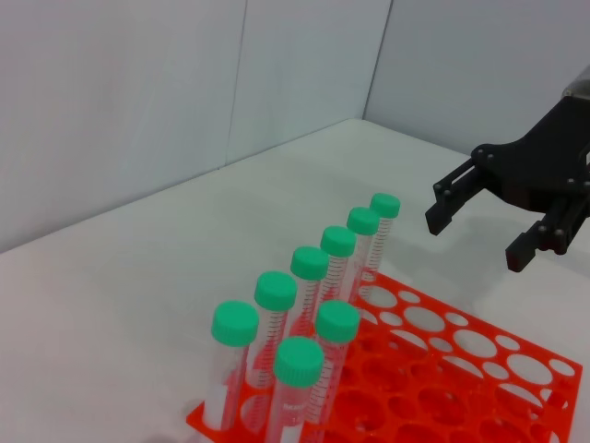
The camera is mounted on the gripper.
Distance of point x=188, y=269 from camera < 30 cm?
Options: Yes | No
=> No
